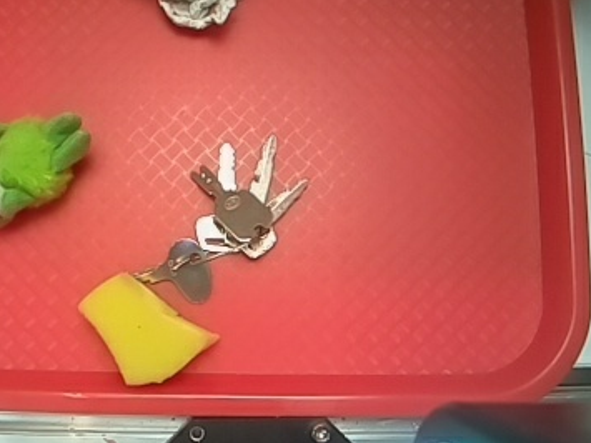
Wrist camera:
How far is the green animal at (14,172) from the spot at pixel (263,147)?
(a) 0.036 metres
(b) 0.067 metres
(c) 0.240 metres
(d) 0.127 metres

(d) 0.127 metres

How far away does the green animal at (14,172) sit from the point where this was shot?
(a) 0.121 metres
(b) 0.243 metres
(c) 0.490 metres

(b) 0.243 metres

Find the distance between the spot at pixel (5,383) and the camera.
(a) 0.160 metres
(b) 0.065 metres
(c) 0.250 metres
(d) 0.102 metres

(c) 0.250 metres

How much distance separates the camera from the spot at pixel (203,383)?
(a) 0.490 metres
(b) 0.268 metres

(b) 0.268 metres

